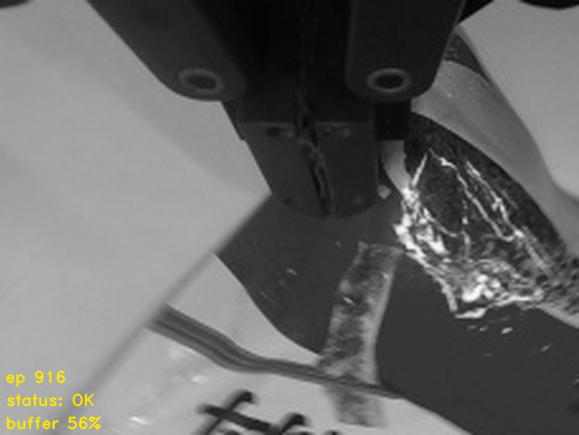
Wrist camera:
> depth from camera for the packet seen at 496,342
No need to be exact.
Approximately 11 centimeters.
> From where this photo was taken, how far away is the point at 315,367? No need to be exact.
Around 13 centimeters.
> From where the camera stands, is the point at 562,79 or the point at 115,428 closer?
The point at 562,79 is the nearer one.
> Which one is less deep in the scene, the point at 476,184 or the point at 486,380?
I'd say the point at 476,184.
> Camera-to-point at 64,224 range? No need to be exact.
Roughly 12 centimeters.
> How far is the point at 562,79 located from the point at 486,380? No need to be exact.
approx 7 centimeters
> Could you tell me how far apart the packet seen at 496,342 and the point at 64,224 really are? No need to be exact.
Just about 9 centimeters.
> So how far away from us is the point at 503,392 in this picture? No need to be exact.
The depth is 12 centimeters.
